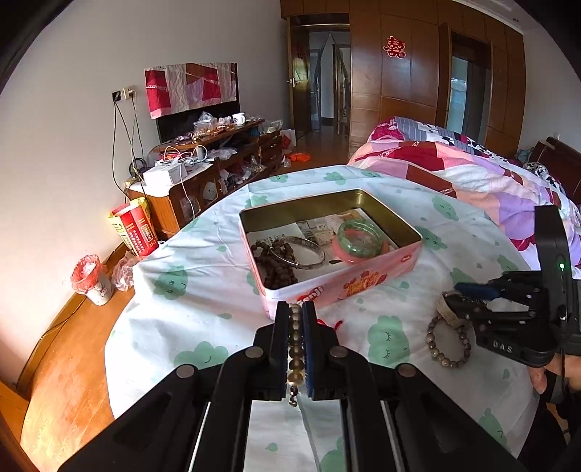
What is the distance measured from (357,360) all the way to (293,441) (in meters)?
0.112

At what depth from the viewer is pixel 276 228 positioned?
1.086 feet

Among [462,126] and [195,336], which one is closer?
[195,336]

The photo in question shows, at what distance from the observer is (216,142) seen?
1410 mm

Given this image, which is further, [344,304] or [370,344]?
[344,304]

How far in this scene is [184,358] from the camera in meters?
0.166

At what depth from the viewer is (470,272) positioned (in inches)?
9.55

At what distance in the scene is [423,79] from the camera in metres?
1.846

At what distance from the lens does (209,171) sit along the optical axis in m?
1.246

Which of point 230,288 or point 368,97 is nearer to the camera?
point 230,288

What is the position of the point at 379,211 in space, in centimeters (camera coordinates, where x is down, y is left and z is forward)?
(-5.7, -12.9, 31.3)

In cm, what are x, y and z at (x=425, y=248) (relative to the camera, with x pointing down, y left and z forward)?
(-0.2, -19.6, 28.9)

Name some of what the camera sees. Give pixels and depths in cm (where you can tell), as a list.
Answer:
- silver bangle (303, 250)
- green bangle (359, 236)
- tin (377, 281): 23.9 cm
- bead bracelet (448, 341)

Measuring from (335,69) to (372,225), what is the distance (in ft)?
15.893

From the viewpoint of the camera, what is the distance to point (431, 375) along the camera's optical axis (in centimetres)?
15.4

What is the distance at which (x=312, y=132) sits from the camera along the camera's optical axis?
3.693m

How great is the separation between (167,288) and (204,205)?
3.906ft

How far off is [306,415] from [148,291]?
0.208 meters
